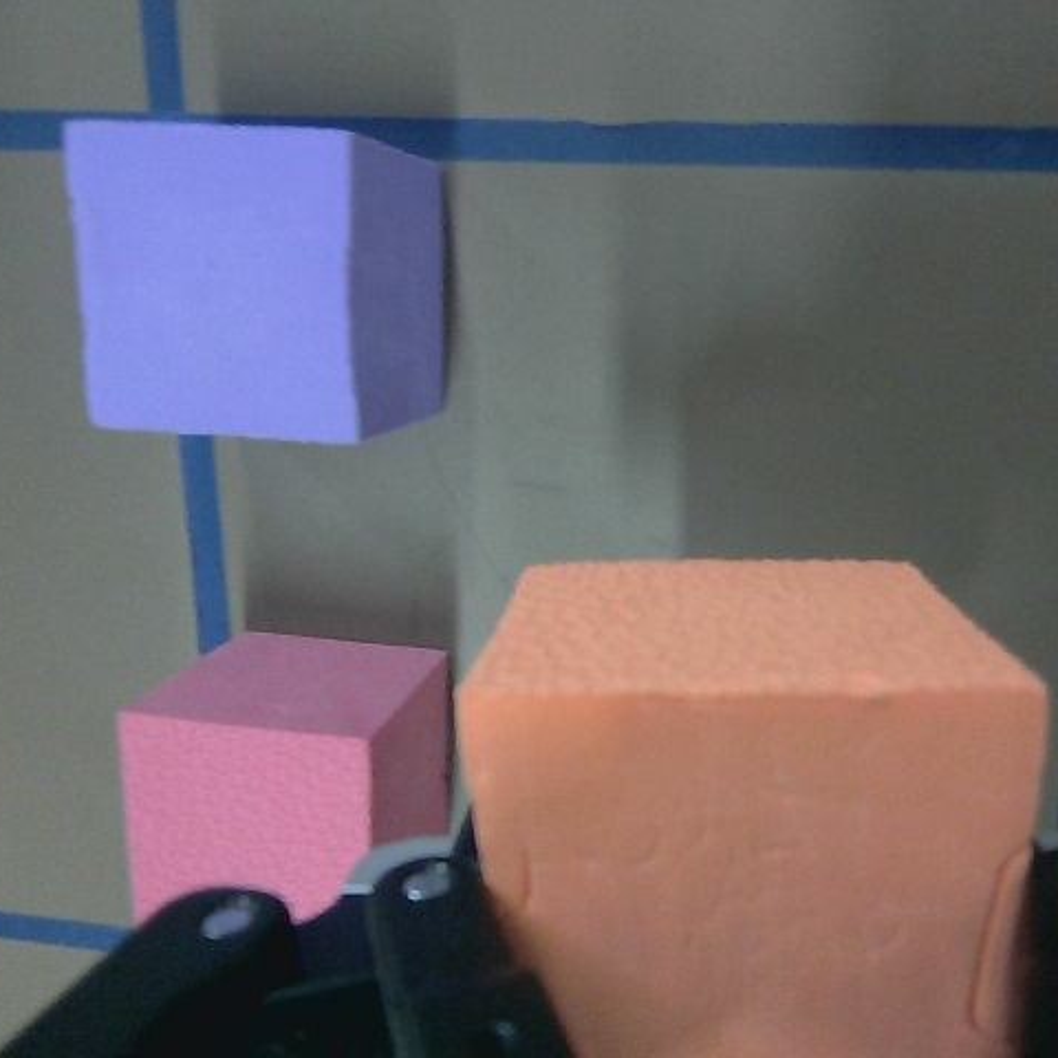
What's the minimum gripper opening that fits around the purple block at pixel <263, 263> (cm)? 7.9 cm
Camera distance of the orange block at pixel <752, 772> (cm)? 10.4 cm
